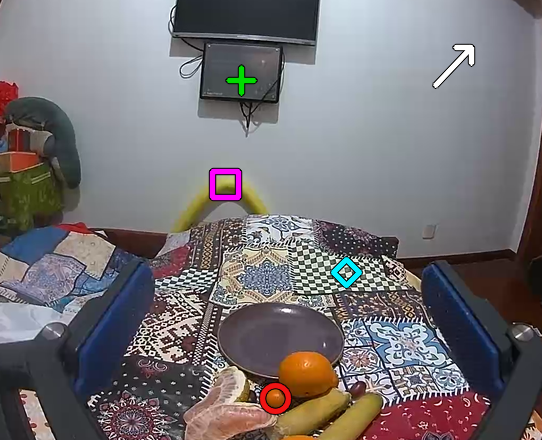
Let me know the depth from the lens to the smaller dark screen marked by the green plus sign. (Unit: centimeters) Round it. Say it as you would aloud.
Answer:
one hundred forty-four centimetres
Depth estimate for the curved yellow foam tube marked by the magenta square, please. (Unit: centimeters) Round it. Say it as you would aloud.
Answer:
one hundred sixty-seven centimetres
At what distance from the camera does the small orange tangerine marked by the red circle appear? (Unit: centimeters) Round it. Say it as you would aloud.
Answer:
thirty-six centimetres
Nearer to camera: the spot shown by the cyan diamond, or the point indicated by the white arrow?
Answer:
the spot shown by the cyan diamond
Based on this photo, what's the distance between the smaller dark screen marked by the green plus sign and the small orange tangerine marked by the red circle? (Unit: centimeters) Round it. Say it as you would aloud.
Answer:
one hundred forty-one centimetres
